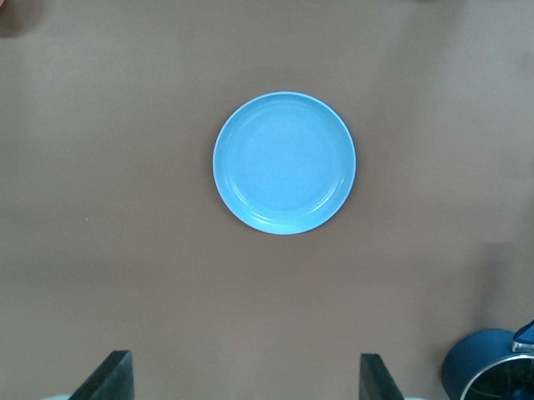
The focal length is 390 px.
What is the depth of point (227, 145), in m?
0.543
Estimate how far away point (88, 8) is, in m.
0.507
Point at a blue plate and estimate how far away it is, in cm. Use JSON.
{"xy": [285, 150], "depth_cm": 54.9}
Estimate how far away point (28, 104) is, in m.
0.541
